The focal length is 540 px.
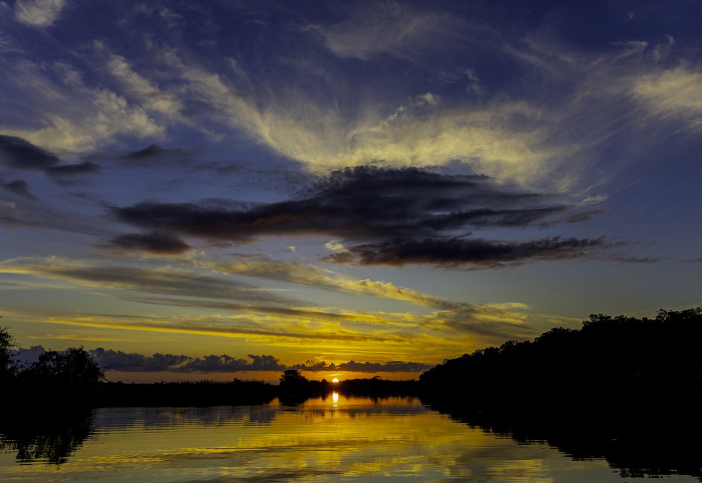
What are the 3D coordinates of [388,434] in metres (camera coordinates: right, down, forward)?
(5.05, 25.77, 71.75)

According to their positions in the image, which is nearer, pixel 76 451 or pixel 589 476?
pixel 589 476

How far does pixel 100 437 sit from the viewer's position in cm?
6719

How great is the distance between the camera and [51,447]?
189 feet

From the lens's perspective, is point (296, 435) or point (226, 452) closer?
point (226, 452)

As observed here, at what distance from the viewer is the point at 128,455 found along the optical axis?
51125 mm

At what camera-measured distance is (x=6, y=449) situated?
2196 inches

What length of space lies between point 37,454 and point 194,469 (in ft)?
68.3

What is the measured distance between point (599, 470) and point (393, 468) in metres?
15.6

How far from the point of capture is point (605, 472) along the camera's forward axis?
129 feet

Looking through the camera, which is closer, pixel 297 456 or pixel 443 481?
pixel 443 481

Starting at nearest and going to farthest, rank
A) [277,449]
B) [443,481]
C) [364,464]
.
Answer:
[443,481] → [364,464] → [277,449]

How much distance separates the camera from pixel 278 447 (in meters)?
56.8

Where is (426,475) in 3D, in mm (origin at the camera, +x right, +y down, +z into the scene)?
(5581, 17260, 39531)

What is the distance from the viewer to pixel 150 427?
7975 centimetres

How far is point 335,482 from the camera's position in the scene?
121ft

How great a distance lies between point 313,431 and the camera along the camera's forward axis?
7481 centimetres

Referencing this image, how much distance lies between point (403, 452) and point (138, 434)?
3717 centimetres

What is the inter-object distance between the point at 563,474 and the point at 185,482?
2706 cm

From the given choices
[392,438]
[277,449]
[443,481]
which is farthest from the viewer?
[392,438]

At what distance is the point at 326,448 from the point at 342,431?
20.9m

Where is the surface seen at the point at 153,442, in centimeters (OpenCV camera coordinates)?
(-2231, 2277, 6062)

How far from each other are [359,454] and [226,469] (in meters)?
14.1
